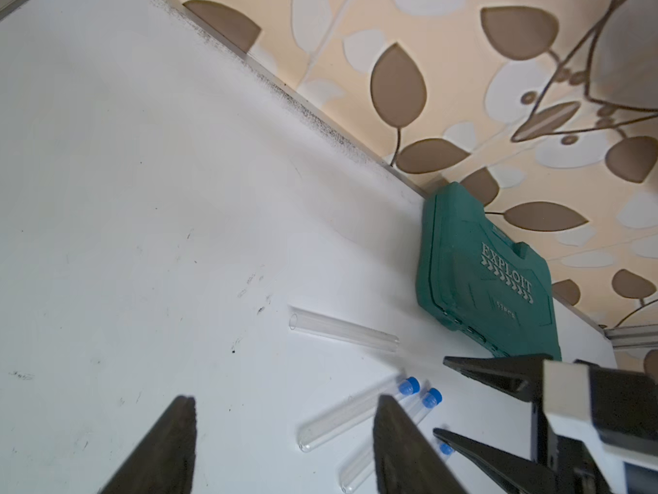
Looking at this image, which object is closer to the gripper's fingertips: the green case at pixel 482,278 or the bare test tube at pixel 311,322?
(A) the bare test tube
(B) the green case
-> A
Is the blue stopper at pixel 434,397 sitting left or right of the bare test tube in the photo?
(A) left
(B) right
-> B
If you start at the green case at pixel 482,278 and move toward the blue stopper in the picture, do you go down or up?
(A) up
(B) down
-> B
